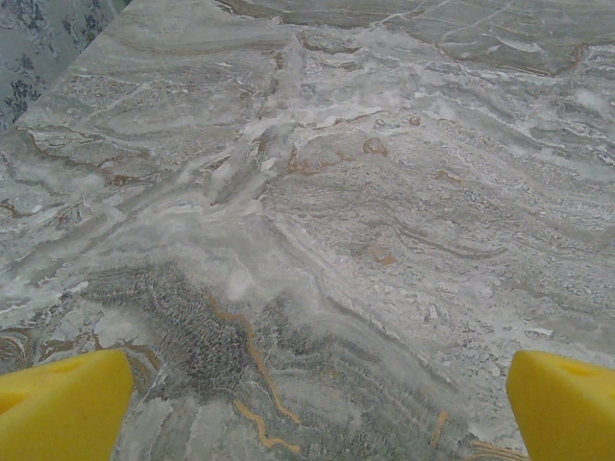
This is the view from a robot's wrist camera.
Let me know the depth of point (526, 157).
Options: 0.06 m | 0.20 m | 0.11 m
0.20 m
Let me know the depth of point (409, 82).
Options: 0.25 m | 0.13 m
0.25 m
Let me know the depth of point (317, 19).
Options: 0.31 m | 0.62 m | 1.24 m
0.31 m
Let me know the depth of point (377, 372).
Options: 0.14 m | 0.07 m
0.14 m
